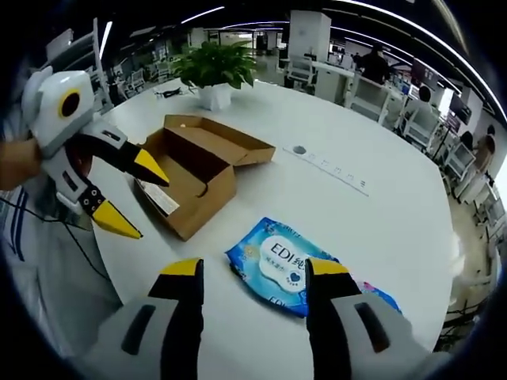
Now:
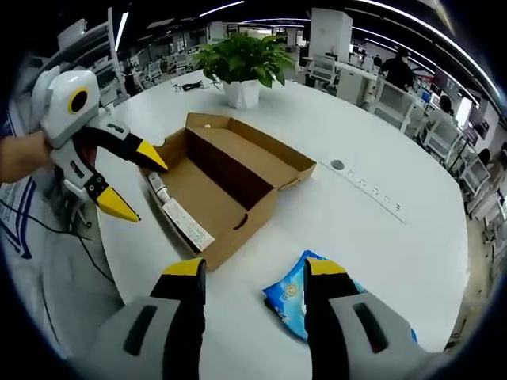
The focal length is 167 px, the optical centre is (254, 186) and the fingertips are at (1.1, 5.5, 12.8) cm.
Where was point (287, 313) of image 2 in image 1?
[246, 272]
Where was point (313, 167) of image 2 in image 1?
[271, 150]
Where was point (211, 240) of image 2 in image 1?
[177, 207]
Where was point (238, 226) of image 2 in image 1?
[201, 195]
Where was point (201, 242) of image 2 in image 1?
[171, 210]
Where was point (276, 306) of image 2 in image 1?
[236, 265]
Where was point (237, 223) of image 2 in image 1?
[199, 193]
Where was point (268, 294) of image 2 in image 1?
[229, 255]
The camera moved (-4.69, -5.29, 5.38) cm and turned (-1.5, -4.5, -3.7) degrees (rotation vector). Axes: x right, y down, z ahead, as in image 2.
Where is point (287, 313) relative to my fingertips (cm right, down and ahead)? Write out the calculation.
Same point in image 1: (246, 272)
Lens distortion: too large to triangulate
Depth by eye: about 18.0 cm
Right of the camera: about 4.5 cm
Down from the camera: about 17.6 cm
Offset = (right, down, depth) - fingertips = (4.5, 17.6, 18.0) - (1.1, 5.5, 12.8) = (3.4, 12.1, 5.2) cm
Would closing now pinch that exact spot? no
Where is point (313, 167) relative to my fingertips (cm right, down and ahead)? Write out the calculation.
Same point in image 1: (271, 150)
Lens distortion: too large to triangulate
Depth by eye: about 34.0 cm
Right of the camera: about 12.6 cm
Down from the camera: about -4.2 cm
Offset = (right, down, depth) - fingertips = (12.6, -4.2, 34.0) - (1.1, 5.5, 12.8) = (11.5, -9.7, 21.2) cm
Would closing now pinch that exact spot? no
